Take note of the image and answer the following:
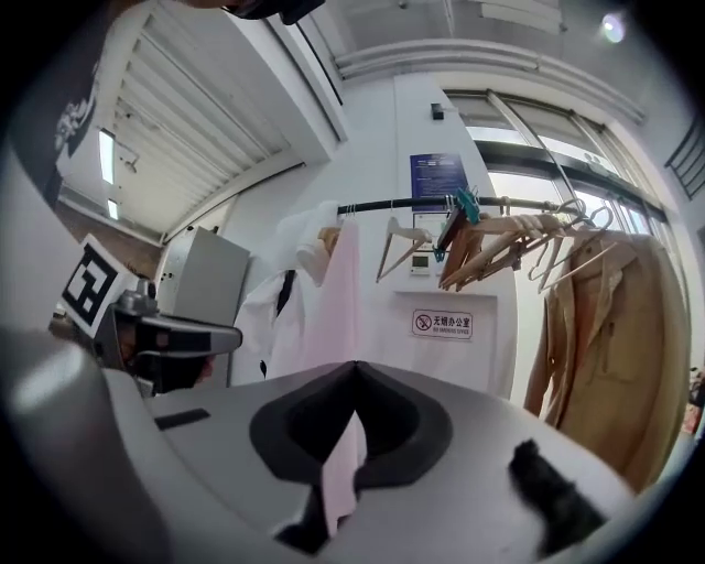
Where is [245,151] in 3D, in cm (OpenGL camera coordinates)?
(-116.7, 139.4, -131.8)

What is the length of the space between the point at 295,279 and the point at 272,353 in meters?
0.232

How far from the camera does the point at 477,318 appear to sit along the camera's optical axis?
22.62 inches

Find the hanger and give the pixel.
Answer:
(399,236)

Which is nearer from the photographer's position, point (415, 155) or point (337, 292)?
point (337, 292)

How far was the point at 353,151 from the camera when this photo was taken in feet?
3.680

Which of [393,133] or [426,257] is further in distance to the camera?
[393,133]

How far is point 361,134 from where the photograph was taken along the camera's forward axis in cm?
116.1

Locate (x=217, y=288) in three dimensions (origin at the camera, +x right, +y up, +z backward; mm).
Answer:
(-895, -41, -912)

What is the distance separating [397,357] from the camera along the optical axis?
64.7cm

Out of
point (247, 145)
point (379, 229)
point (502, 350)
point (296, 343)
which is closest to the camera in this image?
point (296, 343)

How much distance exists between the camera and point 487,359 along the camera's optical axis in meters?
0.514

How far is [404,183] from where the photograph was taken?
2.737ft

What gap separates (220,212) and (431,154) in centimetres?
260.5

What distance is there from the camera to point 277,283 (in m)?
0.482

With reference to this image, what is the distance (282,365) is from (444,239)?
55.1cm

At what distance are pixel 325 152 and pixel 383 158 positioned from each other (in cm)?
47.4

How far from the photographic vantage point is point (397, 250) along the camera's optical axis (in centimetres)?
74.1
